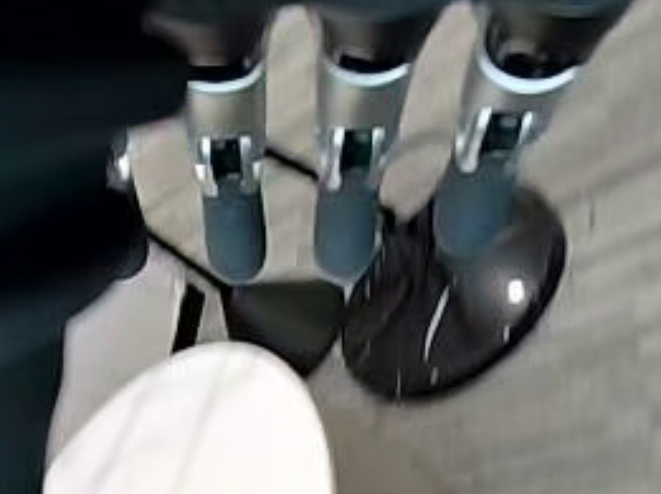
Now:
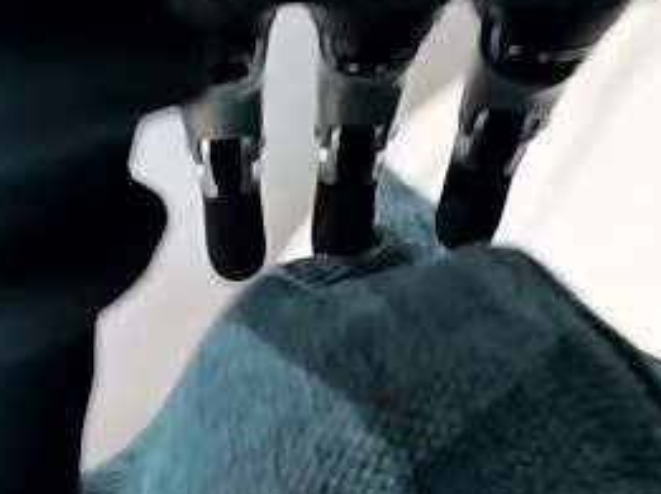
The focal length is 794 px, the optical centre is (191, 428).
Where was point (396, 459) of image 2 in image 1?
out of view
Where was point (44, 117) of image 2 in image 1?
on the gripper
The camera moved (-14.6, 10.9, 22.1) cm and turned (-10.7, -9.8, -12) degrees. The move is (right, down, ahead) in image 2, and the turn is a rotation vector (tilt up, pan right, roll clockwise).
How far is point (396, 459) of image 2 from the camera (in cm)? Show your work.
In image 1: out of view, so can't triangulate
Depth ≈ 9.6 cm
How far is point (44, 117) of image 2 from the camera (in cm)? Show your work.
In image 1: it moves with the camera, so can't triangulate
Depth ≈ 4.9 cm
